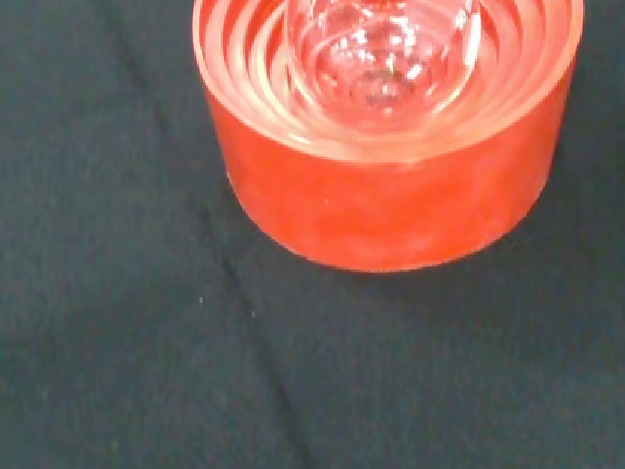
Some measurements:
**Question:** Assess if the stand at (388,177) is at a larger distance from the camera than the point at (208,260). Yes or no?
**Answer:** no

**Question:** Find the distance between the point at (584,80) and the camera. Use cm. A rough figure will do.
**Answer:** 27 cm

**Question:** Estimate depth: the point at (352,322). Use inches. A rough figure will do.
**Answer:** 9 in

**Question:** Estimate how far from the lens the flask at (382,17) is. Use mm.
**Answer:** 214 mm

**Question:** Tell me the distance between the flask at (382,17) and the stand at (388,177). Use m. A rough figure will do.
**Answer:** 0.04 m

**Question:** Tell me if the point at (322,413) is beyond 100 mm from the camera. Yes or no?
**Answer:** yes

